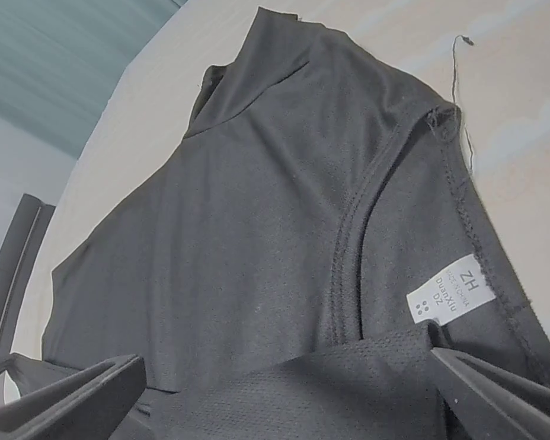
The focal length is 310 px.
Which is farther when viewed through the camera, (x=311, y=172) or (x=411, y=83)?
(x=311, y=172)

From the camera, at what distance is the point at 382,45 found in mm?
188

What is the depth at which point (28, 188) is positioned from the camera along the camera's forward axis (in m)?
1.91

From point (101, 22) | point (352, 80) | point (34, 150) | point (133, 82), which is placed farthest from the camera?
point (34, 150)

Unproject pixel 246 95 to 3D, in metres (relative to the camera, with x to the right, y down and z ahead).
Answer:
(-0.026, -0.112, 0.265)

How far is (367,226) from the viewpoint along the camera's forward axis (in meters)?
0.14

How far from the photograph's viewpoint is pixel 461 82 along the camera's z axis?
0.14 m

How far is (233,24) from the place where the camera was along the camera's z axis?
0.44m

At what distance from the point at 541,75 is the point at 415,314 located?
5.07 inches

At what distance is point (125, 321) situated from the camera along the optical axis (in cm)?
26.0

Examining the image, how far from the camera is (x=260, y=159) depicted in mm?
217

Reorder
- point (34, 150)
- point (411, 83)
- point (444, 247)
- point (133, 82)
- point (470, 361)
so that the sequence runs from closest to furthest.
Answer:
point (470, 361) < point (444, 247) < point (411, 83) < point (133, 82) < point (34, 150)

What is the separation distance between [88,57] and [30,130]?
0.93 m

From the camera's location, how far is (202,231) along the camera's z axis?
0.23 metres

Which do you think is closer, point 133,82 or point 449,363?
point 449,363

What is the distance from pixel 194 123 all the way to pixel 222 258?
0.17m

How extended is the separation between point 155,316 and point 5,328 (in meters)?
2.20

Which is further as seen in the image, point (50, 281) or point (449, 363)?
point (50, 281)

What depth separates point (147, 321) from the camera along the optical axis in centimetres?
23.5

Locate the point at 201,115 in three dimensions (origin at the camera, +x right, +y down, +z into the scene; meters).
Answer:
(-0.076, -0.108, 0.302)

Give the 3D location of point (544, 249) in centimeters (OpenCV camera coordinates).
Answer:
(9.9, 1.2, 9.0)

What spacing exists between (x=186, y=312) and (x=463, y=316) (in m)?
0.17

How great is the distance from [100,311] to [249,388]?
0.27 m
